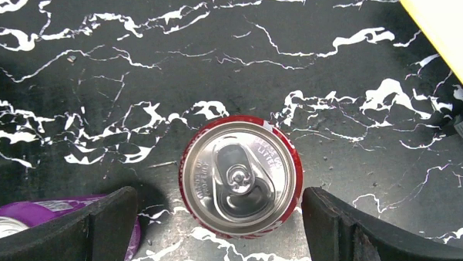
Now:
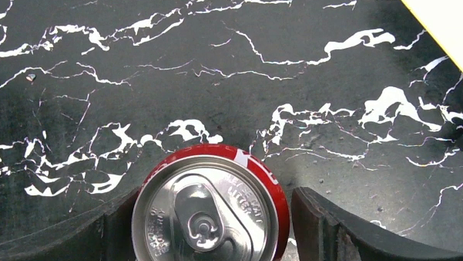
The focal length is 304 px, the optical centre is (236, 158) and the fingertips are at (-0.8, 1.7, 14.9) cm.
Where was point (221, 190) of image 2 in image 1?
[253, 149]
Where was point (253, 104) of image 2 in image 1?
[268, 89]
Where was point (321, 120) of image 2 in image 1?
[327, 106]
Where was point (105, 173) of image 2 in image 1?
[136, 145]
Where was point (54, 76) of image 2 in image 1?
[92, 59]
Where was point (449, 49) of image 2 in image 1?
[440, 48]
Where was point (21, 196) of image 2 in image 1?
[61, 163]
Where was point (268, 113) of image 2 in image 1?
[281, 97]
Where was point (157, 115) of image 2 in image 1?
[184, 96]
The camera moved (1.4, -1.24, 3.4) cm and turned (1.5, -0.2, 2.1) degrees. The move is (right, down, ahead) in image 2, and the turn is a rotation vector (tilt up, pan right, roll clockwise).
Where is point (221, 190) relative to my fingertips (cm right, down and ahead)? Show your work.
In image 1: (253, 149)
Lens distortion: small
Corrected for the turn = (253, 149) rotated by (-1.5, 0.2, -2.1) degrees = (254, 156)
Parallax in y = 156 - 190 = -34 px
Pixels from centre = 156 - 158 = -2 px
Depth = (focal length * move down - pixels from centre * move ahead) / parallax = (304 * (-1.24) - (-2) * 3.4) / (-34) = (-376.96 - (-6.8)) / (-34) = -370.16 / (-34) = 10.9 cm
Right of the camera = (x - centre x) * depth / focal length = (221 - 236) * 10.9 / 304 = -0.5 cm
Down from the camera = (y - centre y) * depth / focal length = (190 - 158) * 10.9 / 304 = 1.1 cm
From the fingertips = (right, down, depth) - fingertips = (-0.5, 1.1, 10.9) - (-0.8, 1.7, 14.9) = (0.3, -0.6, -4.0) cm
Is that point where the fingertips would close? no
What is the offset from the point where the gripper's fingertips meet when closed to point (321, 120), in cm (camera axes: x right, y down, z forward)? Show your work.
In image 1: (327, 106)
Lens distortion: small
Corrected for the turn = (327, 106) rotated by (-1.5, 0.2, -2.1) degrees = (326, 111)
Parallax in y = 111 - 120 = -9 px, too small to triangulate
Depth by eye ~ 22.5 cm
Right of the camera = (x - centre x) * depth / focal length = (321 - 236) * 22.5 / 304 = 6.3 cm
Down from the camera = (y - centre y) * depth / focal length = (120 - 158) * 22.5 / 304 = -2.8 cm
From the fingertips = (right, down, depth) - fingertips = (6.3, -2.8, 22.5) - (-0.8, 1.7, 14.9) = (7.1, -4.5, 7.6) cm
Is that point where the fingertips would close? no
